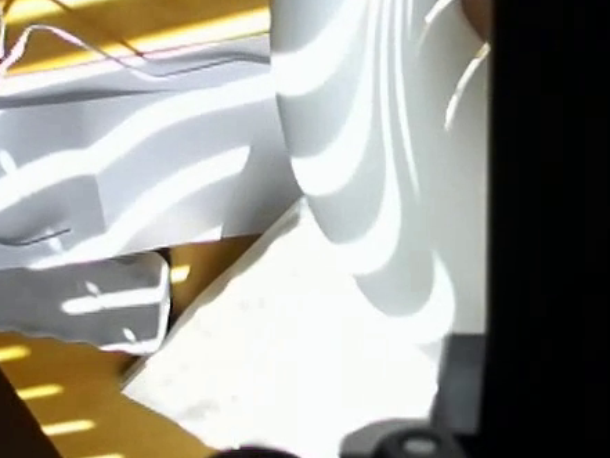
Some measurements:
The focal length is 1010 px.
> Give me the range from the camera to the surface at 173,118. (Unit: mm) Tell me briefly.
Roughly 446 mm from the viewpoint.
> Give me the range from the camera to the surface at 31,353. (Unit: mm) Tell me briefly.
Roughly 538 mm from the viewpoint.
> Give me the range from the camera to the surface at 143,444. (Unit: mm) Tell me briefly.
Roughly 566 mm from the viewpoint.
> Give me the range from the camera to the surface at 29,179. (Unit: mm) Tell me briefly.
Roughly 465 mm from the viewpoint.
> Give me the range from the camera to the surface at 223,83. (Unit: mm) Tell me briefly.
Roughly 435 mm from the viewpoint.
